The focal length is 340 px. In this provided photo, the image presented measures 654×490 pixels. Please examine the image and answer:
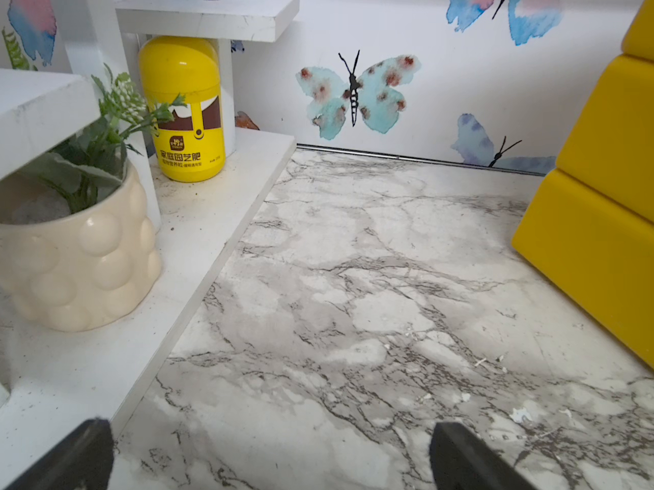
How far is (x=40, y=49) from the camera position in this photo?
28.4 cm

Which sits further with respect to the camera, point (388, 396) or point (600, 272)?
point (600, 272)

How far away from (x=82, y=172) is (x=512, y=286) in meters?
0.32

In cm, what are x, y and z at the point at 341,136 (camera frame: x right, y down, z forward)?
(1.8, -14.5, 50.2)

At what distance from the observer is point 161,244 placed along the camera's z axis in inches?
10.71

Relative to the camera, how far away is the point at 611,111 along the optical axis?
10.16 inches

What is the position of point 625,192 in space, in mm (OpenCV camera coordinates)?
(188, -32, 256)

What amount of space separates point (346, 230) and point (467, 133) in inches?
9.85

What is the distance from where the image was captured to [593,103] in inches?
10.58

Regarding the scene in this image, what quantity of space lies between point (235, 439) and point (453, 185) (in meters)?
0.35

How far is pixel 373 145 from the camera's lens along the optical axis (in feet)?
1.66

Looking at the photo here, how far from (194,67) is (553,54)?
0.39m

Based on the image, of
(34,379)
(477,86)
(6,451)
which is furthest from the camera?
(477,86)

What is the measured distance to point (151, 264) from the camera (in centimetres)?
22.4

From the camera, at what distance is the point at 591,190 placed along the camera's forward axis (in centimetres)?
27.9

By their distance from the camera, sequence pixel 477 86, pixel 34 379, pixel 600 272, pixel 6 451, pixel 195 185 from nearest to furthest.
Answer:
1. pixel 6 451
2. pixel 34 379
3. pixel 600 272
4. pixel 195 185
5. pixel 477 86

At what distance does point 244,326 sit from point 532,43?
0.43 metres

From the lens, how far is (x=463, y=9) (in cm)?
40.7

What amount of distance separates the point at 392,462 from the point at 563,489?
0.281ft

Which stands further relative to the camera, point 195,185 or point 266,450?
point 195,185

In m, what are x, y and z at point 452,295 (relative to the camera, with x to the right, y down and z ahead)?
(0.096, 0.037, 0.292)

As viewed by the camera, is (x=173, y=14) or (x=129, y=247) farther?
(x=173, y=14)

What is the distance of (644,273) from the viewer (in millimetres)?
253
